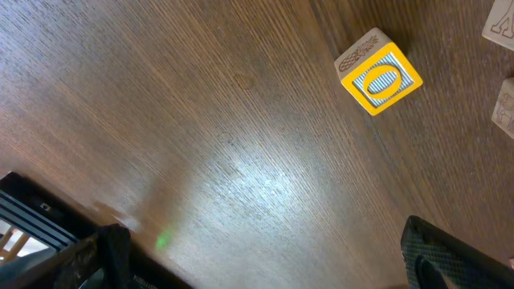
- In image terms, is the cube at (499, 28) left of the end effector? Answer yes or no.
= no
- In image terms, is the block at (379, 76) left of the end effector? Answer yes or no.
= no
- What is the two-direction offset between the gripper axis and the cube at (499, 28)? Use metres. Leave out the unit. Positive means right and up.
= (0.122, 0.068)
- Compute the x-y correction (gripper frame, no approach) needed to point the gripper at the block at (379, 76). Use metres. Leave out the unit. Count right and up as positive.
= (0.063, 0.045)
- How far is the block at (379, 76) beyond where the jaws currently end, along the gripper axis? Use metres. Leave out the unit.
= 0.064
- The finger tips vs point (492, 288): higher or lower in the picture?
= higher
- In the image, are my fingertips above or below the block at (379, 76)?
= below
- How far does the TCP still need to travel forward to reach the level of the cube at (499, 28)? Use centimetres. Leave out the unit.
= 7.2
